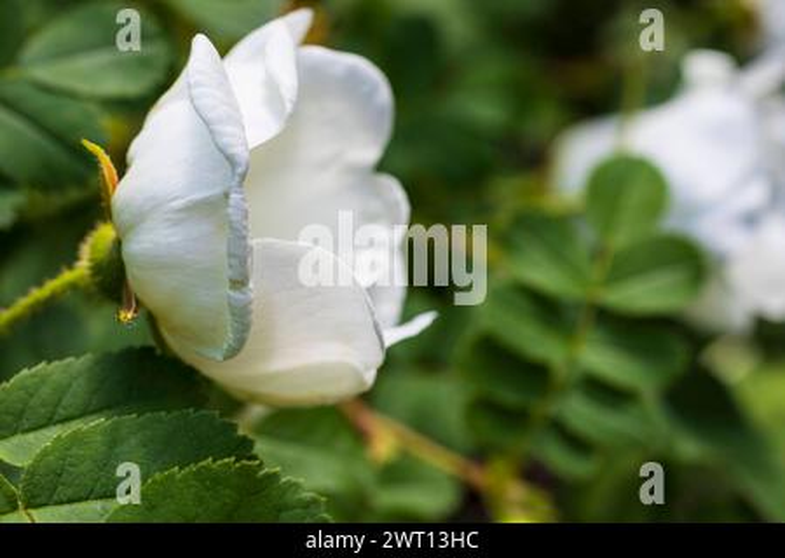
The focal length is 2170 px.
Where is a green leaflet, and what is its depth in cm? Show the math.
Pixel: (222, 497)
Edge pixels: (109, 517), (321, 499)
Size in pixels = √((321 − 109)² + (517 − 499)²) = 213 px
True size ≈ 2.3 cm
Distance = focal length × true size ÷ size in pixels = 2170 × 2.3 ÷ 213 = 23.4 cm
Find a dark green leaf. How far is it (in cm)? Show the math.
Pixel: (114, 445)
Edge pixels: (21, 492), (232, 424)
Size in pixels = √((232 − 21)² + (492 − 424)²) = 222 px
True size ≈ 2.5 cm
Distance = focal length × true size ÷ size in pixels = 2170 × 2.5 ÷ 222 = 24.4 cm
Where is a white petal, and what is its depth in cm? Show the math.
Pixel: (189, 213)
Edge pixels: (192, 349), (196, 39)
Size in pixels = √((196 − 192)² + (349 − 39)²) = 310 px
True size ≈ 3.5 cm
Distance = focal length × true size ÷ size in pixels = 2170 × 3.5 ÷ 310 = 24.5 cm
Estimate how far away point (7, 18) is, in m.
0.289
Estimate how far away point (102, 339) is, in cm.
30.1
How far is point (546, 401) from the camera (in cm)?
33.3
